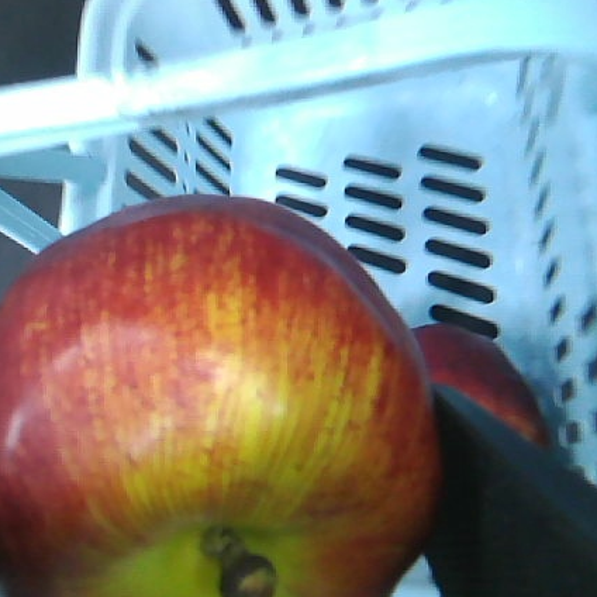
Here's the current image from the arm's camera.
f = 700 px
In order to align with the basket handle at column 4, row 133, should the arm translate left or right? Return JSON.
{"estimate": "left"}
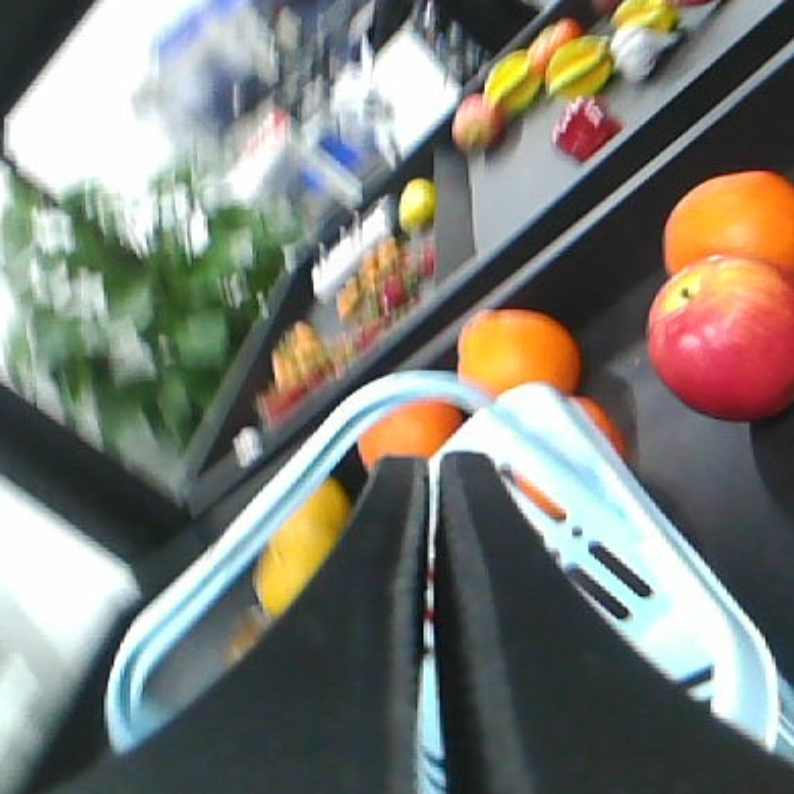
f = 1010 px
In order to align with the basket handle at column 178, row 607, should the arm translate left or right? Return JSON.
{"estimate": "left"}
